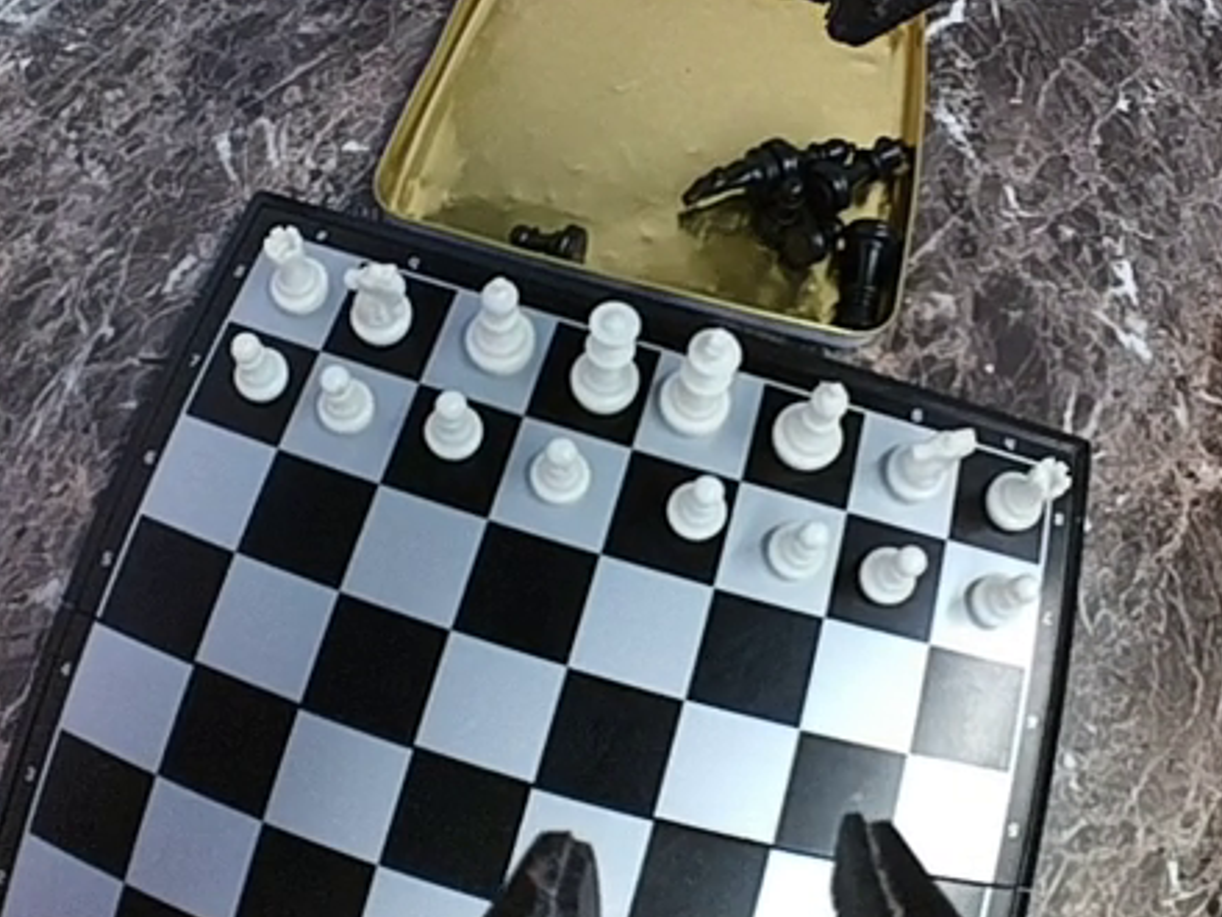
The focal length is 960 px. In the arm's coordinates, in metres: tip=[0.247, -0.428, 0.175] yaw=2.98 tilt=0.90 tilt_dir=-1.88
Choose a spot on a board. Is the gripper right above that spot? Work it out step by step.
Board: pixel (345, 665)
Going straight down, the gripper lands at: (613, 837)
Offset right in the image ≈ -0.070 m
Offset up in the image ≈ 0.040 m
Image right, in the arm's axes = (cos(yaw), sin(yaw)) = (cos(2.98), sin(2.98)) = (-0.987, 0.161)
Image up, in the arm's axes = (-sin(yaw), cos(yaw)) = (-0.161, -0.987)
Move = offset right × image right + offset up × image up = -0.070 × (-0.987, 0.161) + 0.040 × (-0.161, -0.987) = (0.063, -0.051) m
Target = tip + move = (0.247, -0.428) + (0.063, -0.051) = (0.310, -0.479) m
Distance to move = √(0.063² + (-0.051)²) = 0.081 m
Lined up (within 0.02 m)? 0.081 ≥ 0.02, so no
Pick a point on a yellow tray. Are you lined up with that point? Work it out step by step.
Yellow tray: pixel (623, 51)
Going straight down, the gripper lands at: (613, 837)
Offset right in the image ≈ -0.002 m
Offset up in the image ≈ 0.267 m
Image right, in the arm's axes = (cos(yaw), sin(yaw)) = (cos(2.98), sin(2.98)) = (-0.987, 0.161)
Image up, in the arm's axes = (-sin(yaw), cos(yaw)) = (-0.161, -0.987)
Move = offset right × image right + offset up × image up = -0.002 × (-0.987, 0.161) + 0.267 × (-0.161, -0.987) = (-0.041, -0.264) m
Target = tip + move = (0.247, -0.428) + (-0.041, -0.264) = (0.206, -0.692) m
Distance to move = √((-0.041)² + (-0.264)²) = 0.267 m
Lined up (within 0.02 m)? 0.267 ≥ 0.02, so no
